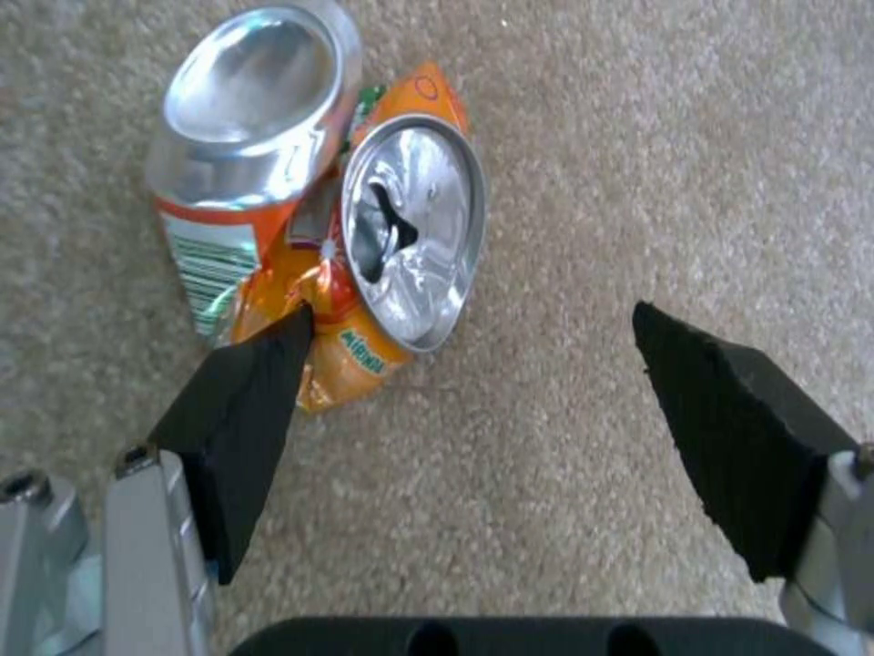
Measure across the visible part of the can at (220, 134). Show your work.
Physical size ≈ 4.2 cm
Edge pixels: (165, 95), (303, 192)
Size in the image = √((303 - 165)² + (192 - 95)²) = 169 px
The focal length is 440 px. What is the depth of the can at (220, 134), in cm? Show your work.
Distance from the camera = focal length · physical size / size in the image = 440 · 4.2 / 169 = 10.9 cm
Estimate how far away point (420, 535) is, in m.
0.14
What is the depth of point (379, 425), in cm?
14.7
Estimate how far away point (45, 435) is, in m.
0.12
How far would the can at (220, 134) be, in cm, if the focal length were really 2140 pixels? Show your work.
Distance from the camera = focal length · physical size / size in the image = 2140 · 4.2 / 169 = 53.2 cm
